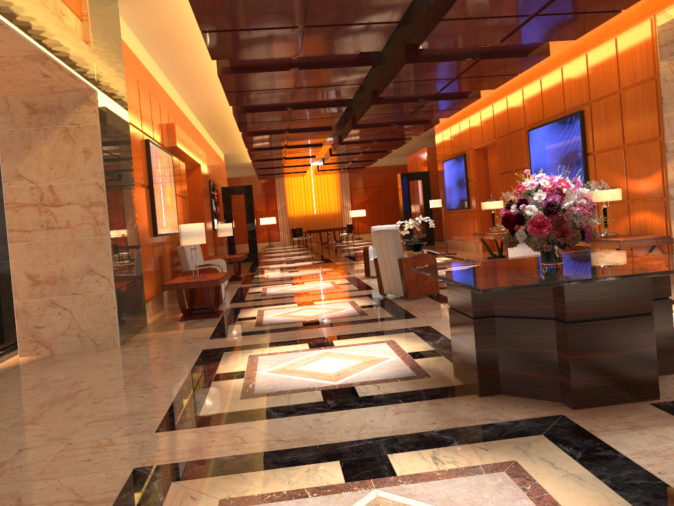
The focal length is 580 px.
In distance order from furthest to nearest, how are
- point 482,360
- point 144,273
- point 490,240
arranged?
point 490,240
point 144,273
point 482,360

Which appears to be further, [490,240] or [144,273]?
[490,240]

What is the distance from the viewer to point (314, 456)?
292cm

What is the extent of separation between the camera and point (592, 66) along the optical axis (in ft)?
29.8

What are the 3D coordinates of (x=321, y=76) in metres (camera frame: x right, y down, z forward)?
(-0.23, -2.26, 8.63)

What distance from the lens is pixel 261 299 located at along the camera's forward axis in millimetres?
9233

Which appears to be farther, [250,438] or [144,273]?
[144,273]

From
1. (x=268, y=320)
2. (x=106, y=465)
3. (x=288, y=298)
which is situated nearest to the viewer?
(x=106, y=465)

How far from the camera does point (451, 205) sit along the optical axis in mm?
16746

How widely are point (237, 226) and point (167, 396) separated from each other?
86.9 feet

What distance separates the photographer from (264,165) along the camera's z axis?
20.7 meters

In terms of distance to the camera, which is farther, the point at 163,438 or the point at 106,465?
the point at 163,438

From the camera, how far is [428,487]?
98.2 inches

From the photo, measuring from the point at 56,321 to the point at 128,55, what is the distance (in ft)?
12.9

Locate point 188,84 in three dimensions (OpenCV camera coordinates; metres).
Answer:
(-3.06, -2.99, 12.02)

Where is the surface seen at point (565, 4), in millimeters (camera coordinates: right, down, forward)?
(2475, -2444, 6330)

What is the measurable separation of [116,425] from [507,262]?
2900 mm

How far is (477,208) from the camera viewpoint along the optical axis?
583 inches

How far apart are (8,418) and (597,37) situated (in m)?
9.00

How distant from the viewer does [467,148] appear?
49.5 ft

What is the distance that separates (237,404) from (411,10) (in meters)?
6.78

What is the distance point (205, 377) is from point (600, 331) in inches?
116

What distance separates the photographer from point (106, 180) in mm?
6237
